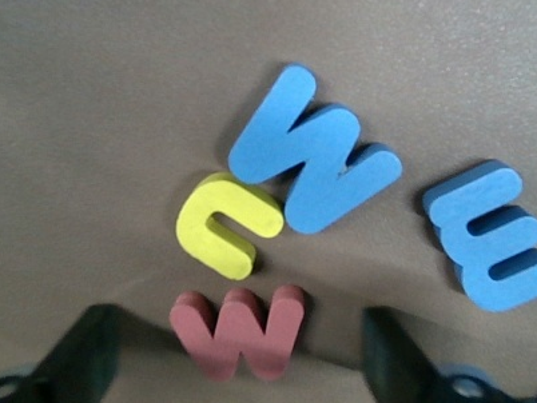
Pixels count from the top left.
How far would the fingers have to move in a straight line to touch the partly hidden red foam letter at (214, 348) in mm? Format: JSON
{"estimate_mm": 21}
